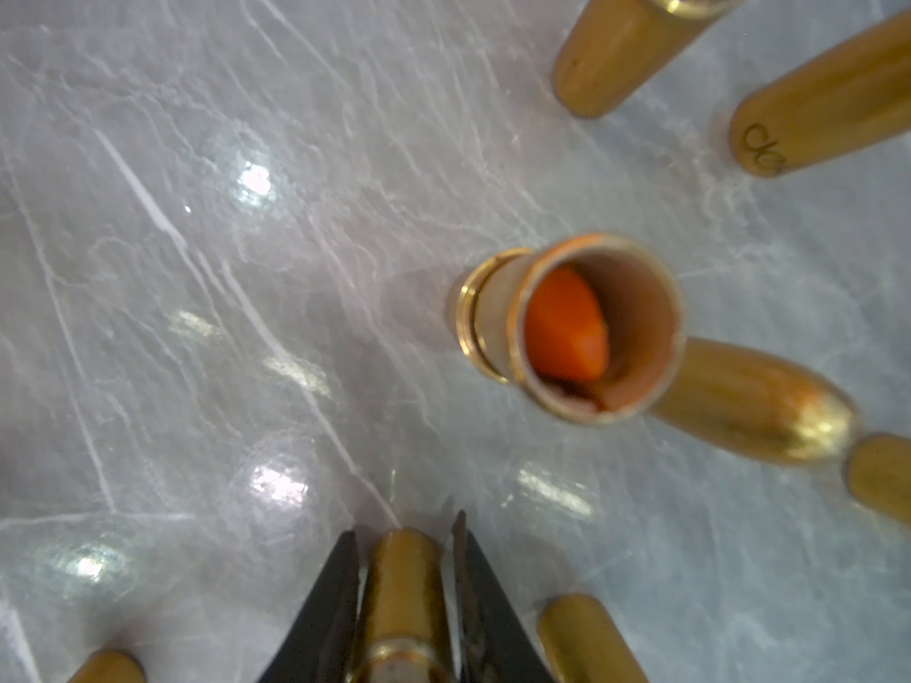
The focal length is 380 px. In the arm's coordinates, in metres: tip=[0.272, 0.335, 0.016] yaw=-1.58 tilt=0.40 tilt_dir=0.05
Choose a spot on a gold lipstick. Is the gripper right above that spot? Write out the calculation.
Gold lipstick: at (402, 591)
Spot straight below the gripper: (410, 552)
Offset right in the picture: about -0.001 m
Offset up in the picture: about 0.004 m
Picture right, in the arm's axes = (cos(yaw), sin(yaw)) = (cos(-1.58), sin(-1.58)) = (-0.009, -1.000)
Picture up, in the arm's axes = (-sin(yaw), cos(yaw)) = (1.000, -0.009)
Move = offset right * picture right + offset up * picture up = -0.001 * (-0.009, -1.000) + 0.004 * (1.000, -0.009) = (0.004, 0.001) m
New position = tip + move = (0.272, 0.335) + (0.004, 0.001) = (0.276, 0.336) m
Distance to move = sqrt(0.004^2 + 0.001^2) = 0.004 m
Lined up (within 0.02 m)? 0.004 < 0.02, so yes
